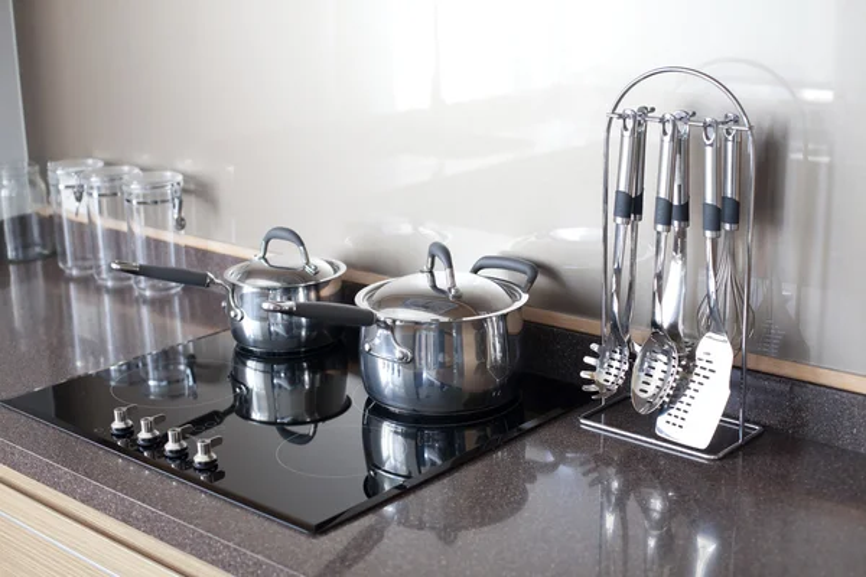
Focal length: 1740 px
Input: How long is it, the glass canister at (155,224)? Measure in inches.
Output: 7.3
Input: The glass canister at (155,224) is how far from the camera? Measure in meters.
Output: 2.662
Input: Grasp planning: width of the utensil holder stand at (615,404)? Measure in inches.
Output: 6.3
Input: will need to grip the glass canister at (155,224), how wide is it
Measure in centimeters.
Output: 8.6
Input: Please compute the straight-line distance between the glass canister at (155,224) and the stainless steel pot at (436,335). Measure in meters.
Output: 0.816
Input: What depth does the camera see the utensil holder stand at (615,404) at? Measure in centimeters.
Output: 205.5
